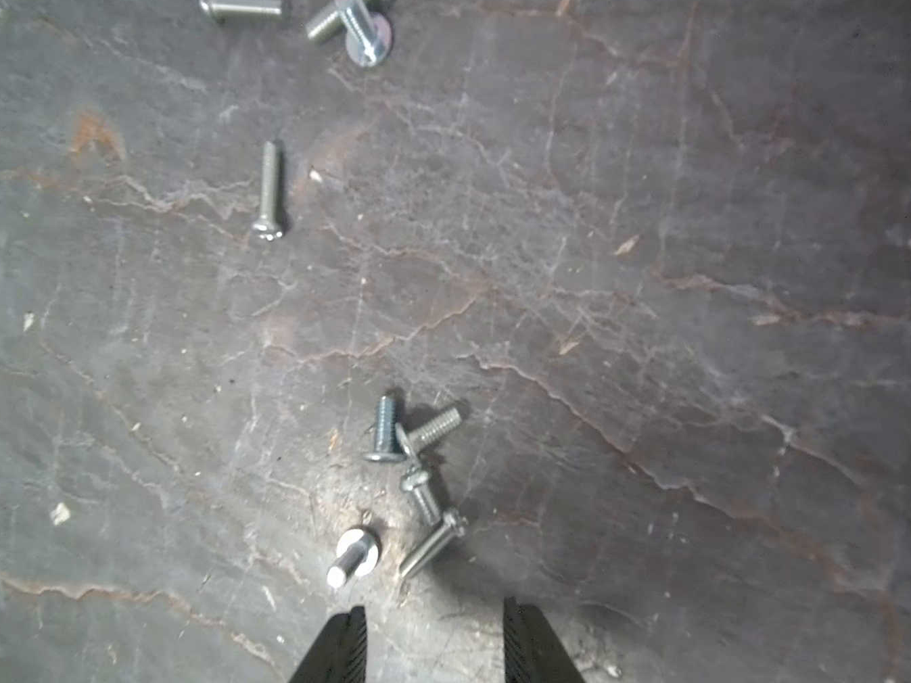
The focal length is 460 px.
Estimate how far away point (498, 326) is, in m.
0.112
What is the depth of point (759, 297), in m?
0.099
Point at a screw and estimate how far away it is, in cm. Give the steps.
Position in the image: (451, 529)
Endpoints: (399, 567), (462, 517)
Size in pixels = sqrt((462 - 399)**2 + (567 - 517)**2) = 80 px
Actual size ~ 2.2 cm
Depth = focal length * actual size / size in pixels = 460 * 2.2 / 80 = 12.7 cm
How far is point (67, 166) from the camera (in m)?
0.138
